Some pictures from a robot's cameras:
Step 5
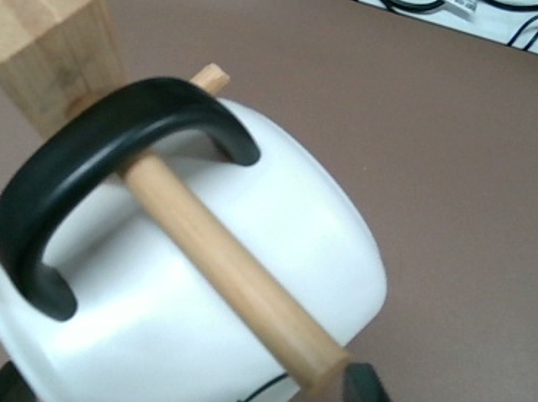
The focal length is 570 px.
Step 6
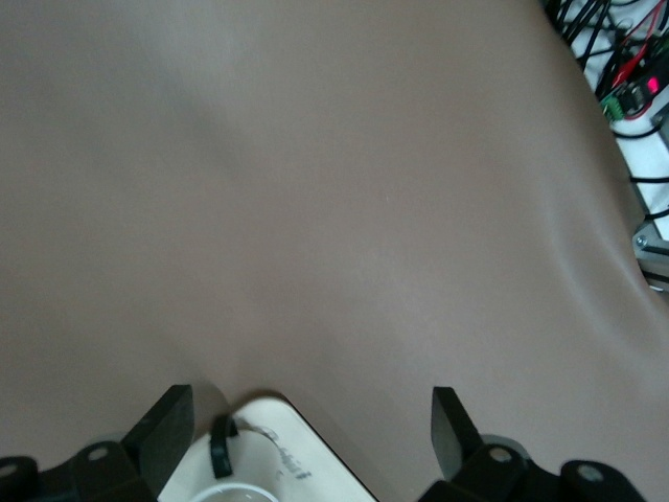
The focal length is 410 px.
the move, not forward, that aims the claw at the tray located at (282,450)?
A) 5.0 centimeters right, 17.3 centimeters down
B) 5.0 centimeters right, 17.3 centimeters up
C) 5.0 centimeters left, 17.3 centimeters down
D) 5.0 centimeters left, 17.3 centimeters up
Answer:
C)
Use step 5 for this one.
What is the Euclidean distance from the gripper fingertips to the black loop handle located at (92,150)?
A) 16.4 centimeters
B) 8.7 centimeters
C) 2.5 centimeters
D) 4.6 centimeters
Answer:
B)
